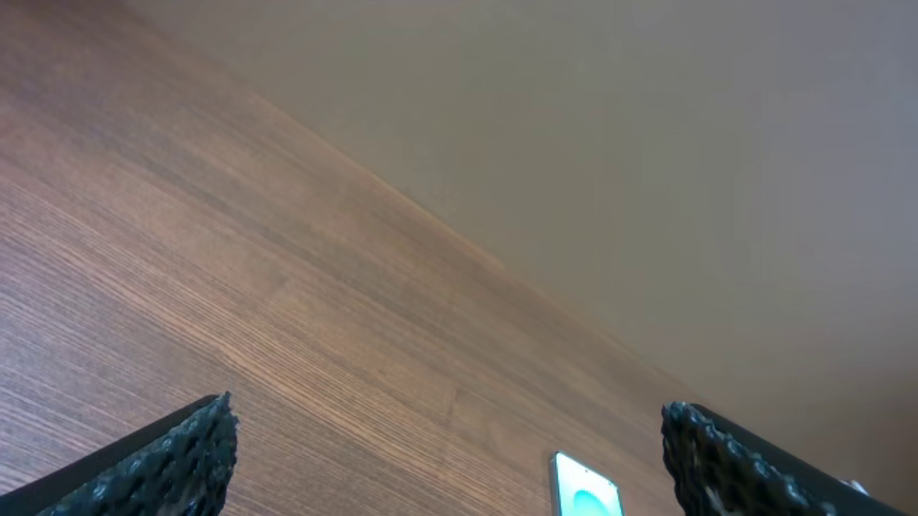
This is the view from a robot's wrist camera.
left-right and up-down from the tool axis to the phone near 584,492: 10 centimetres right / 26 centimetres down
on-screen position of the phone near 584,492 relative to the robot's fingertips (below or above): below
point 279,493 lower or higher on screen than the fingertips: lower
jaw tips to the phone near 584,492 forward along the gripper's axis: 18 centimetres
